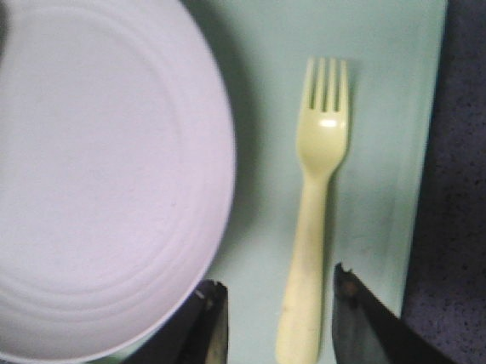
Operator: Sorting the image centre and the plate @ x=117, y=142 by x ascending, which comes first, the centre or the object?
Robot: the object
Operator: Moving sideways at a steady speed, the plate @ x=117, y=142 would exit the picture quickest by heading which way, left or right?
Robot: left
